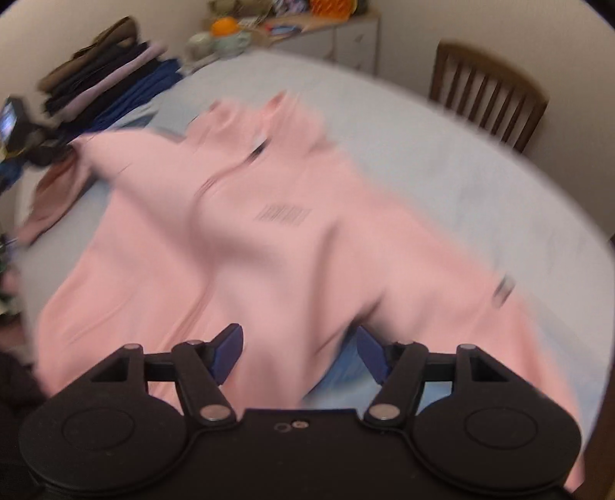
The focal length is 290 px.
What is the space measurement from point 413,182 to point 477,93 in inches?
33.53

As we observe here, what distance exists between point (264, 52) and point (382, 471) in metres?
0.881

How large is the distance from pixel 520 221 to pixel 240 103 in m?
0.539

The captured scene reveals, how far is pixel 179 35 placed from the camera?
2.282 ft

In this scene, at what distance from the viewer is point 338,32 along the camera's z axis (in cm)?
81.7

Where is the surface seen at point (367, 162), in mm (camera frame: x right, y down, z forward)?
(89, -131, 407)

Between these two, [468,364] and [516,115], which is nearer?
[468,364]

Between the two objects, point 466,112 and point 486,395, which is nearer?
point 486,395

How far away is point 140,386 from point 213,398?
21 millimetres

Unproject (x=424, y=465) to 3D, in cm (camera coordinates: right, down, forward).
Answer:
(2.2, 3.9, 3.8)

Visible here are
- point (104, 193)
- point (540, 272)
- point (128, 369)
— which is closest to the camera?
point (128, 369)

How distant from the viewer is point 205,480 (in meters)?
0.035

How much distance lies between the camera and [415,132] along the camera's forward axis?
0.446 meters

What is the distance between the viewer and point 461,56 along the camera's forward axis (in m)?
0.769

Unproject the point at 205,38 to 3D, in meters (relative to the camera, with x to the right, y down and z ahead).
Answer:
(-0.291, -0.617, 0.629)

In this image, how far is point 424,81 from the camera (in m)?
1.007

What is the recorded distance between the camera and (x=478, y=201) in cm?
36.6

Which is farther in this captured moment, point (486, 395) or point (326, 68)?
point (326, 68)

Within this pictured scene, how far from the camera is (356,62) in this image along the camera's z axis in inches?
39.40

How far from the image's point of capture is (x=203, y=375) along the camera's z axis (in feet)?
0.235

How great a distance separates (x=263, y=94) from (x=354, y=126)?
0.214 m

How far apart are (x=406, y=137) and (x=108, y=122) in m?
0.660

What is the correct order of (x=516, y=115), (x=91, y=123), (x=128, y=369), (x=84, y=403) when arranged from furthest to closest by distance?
(x=516, y=115) > (x=91, y=123) > (x=128, y=369) > (x=84, y=403)
